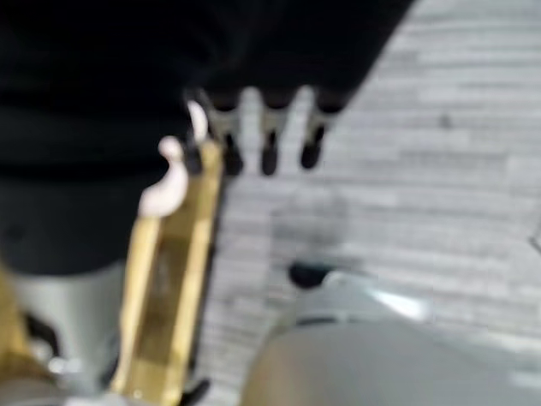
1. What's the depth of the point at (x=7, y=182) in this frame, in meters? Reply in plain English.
Looking through the camera, the point at (x=7, y=182) is about 0.072 meters away.
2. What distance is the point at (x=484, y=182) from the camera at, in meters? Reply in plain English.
The camera is separated from the point at (x=484, y=182) by 0.617 meters.
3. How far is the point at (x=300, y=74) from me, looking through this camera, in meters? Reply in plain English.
From where the picture was taken, the point at (x=300, y=74) is about 0.084 meters away.
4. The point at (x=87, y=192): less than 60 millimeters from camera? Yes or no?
no
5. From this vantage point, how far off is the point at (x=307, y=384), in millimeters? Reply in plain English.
The camera sees the point at (x=307, y=384) at a depth of 136 millimeters.
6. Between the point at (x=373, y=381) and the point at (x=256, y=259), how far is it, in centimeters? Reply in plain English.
The point at (x=256, y=259) and the point at (x=373, y=381) are 54.6 centimeters apart.
